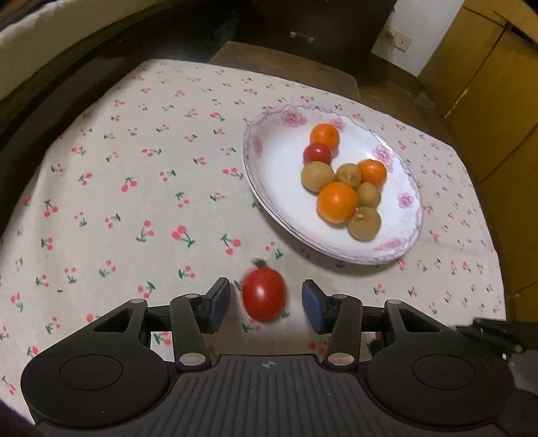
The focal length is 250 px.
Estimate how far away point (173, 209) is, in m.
0.19
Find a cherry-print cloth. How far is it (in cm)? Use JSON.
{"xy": [141, 202], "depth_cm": 18.5}
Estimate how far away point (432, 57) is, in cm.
92.9
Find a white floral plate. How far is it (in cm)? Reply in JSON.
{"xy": [275, 142], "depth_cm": 23.8}
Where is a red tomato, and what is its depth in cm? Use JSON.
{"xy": [316, 152], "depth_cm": 22.5}
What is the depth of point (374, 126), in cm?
33.0
